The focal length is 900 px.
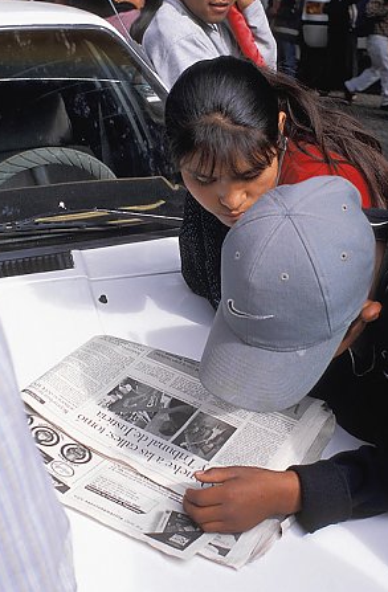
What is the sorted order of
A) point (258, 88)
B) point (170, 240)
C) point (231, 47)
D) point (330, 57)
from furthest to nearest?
1. point (330, 57)
2. point (231, 47)
3. point (170, 240)
4. point (258, 88)

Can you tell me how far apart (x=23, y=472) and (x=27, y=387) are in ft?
3.18

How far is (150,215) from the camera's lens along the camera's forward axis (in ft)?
7.43

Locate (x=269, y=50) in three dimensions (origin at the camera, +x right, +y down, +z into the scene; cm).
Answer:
(31, -102, 377)

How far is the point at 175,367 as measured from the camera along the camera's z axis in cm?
175

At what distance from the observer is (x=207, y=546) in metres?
1.34

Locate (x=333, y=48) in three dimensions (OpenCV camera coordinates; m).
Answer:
(1.38, -2.44, 8.94)

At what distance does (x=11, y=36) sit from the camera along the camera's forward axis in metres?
2.48

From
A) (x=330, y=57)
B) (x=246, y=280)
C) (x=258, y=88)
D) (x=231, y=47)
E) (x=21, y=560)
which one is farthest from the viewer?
(x=330, y=57)

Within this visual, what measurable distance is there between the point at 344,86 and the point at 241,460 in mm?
7800

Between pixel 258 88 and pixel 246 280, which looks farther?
pixel 258 88

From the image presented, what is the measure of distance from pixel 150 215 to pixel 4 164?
15.9 inches

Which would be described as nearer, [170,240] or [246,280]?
[246,280]

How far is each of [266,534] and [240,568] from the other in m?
0.08

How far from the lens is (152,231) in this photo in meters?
2.24

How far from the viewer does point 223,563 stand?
1316 mm

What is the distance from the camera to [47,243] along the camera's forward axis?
2115 millimetres

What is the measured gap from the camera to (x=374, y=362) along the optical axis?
5.03 feet

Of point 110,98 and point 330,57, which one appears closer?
point 110,98

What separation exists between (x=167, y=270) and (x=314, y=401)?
624 millimetres

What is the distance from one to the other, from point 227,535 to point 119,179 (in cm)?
120

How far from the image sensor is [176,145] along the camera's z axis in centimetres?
186

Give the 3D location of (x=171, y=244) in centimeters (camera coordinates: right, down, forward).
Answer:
(-6, -13, 223)
